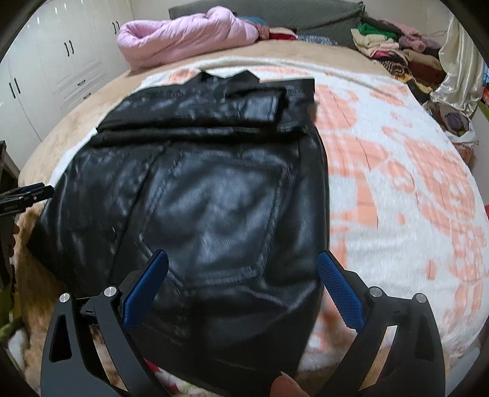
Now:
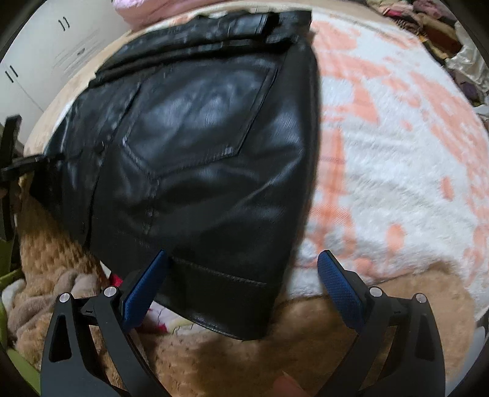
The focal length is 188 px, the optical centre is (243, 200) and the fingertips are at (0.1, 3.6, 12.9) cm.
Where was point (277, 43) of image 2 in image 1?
[288, 133]
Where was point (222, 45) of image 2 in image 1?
[232, 131]
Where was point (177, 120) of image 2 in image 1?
[195, 226]
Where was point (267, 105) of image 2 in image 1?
[284, 222]
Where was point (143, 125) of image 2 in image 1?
[159, 225]
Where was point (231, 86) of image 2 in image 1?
[247, 191]
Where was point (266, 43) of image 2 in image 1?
[277, 132]
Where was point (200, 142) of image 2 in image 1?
[222, 258]
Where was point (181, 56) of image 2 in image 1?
[190, 136]
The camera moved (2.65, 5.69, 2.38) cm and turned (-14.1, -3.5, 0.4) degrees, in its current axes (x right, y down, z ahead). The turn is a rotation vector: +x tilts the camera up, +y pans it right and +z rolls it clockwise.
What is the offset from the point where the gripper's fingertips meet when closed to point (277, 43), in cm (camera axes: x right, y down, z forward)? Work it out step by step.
Match in image 1: (288, 133)
Lens distortion: too large to triangulate
Depth ≈ 17.0 cm
Right of the camera ≈ 4.3 cm
Down from the camera ≈ -19.6 cm
Offset = (right, down, depth) − fingertips = (4.3, -19.6, 17.0) − (0.1, 3.6, 12.9) = (4.2, -23.2, 4.1) cm
Between the fingers? no
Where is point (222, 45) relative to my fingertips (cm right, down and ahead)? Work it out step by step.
Match in image 1: (232, 131)
Lens distortion: too large to triangulate
Depth ≈ 18.5 cm
Right of the camera ≈ -2.8 cm
Down from the camera ≈ -20.6 cm
Offset = (right, down, depth) − fingertips = (-2.8, -20.6, 18.5) − (0.1, 3.6, 12.9) = (-2.9, -24.2, 5.6) cm
Between the fingers? no
